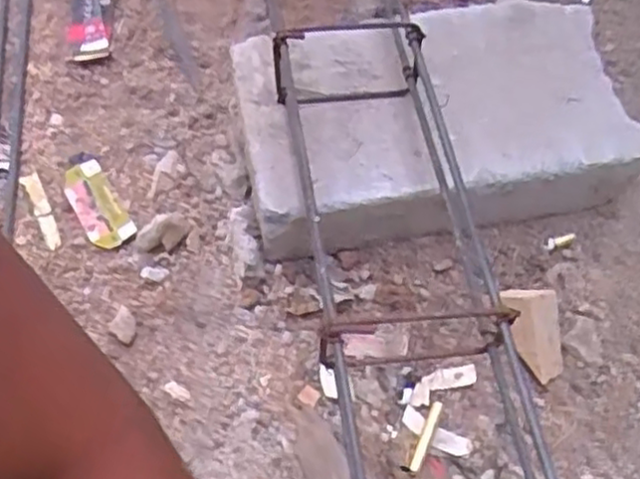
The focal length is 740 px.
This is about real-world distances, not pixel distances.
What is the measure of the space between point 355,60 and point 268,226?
0.534ft

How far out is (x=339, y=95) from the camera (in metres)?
0.62

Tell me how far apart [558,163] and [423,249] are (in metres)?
0.13

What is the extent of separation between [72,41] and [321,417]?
476 millimetres

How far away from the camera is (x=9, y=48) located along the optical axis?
76.6 centimetres

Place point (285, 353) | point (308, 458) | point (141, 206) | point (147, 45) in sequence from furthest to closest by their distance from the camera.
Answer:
point (147, 45) > point (141, 206) > point (285, 353) > point (308, 458)

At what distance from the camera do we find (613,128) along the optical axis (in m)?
0.60

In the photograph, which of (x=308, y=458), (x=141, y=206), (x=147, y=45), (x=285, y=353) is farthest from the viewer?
(x=147, y=45)

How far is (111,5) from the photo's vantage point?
0.79 m

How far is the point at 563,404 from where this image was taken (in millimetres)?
568

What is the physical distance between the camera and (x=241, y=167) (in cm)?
67.4

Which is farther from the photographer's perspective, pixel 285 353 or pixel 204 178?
pixel 204 178

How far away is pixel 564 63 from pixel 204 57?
34.5 cm

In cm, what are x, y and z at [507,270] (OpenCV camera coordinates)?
(15.9, 2.7, 63.1)

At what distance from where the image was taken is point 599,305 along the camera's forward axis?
23.62 inches

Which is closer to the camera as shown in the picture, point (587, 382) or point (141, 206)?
point (587, 382)

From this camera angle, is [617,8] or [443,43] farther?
[617,8]

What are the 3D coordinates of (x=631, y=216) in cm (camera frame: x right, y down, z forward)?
(26.5, -1.9, 63.9)

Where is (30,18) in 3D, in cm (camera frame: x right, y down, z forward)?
(-30.8, -23.5, 78.9)

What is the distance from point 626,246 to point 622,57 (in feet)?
0.66

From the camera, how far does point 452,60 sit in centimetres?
63.9

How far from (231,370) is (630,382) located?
31.1 cm

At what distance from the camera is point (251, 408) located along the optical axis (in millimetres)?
566
